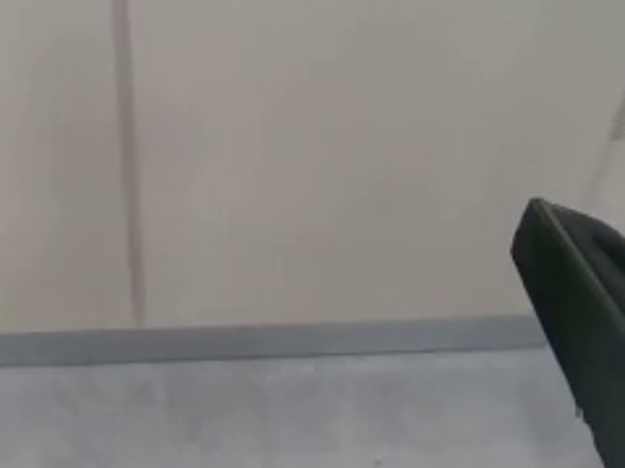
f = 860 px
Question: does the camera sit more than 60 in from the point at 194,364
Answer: Nope

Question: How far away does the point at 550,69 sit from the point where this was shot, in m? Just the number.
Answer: 0.707

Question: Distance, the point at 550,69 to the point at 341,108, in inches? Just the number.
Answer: 6.3

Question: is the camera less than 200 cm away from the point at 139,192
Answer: Yep

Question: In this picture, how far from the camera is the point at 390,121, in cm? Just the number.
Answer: 70.9

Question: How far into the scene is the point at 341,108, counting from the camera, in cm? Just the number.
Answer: 69.2

